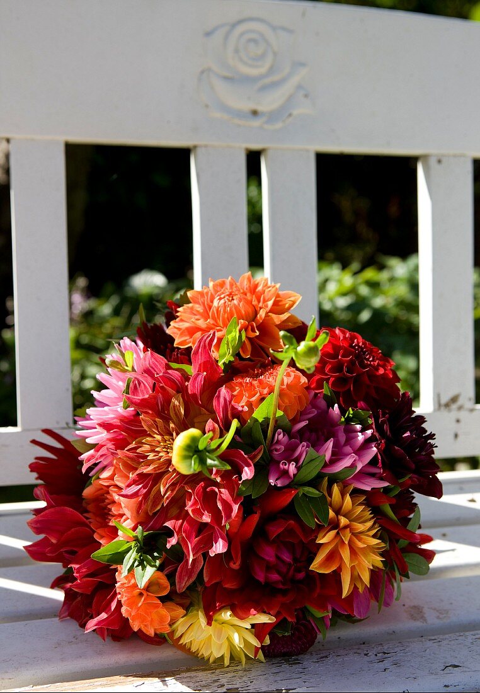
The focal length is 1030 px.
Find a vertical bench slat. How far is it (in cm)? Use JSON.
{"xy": [40, 283], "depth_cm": 107.2}
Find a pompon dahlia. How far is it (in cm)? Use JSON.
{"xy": [242, 306], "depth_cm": 81.6}
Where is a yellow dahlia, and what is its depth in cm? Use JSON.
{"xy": [348, 540], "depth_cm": 75.0}
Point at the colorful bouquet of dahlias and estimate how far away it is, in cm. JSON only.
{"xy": [237, 482], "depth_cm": 72.0}
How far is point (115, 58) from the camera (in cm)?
107.5
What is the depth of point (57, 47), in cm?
105.7
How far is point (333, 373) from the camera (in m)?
0.797
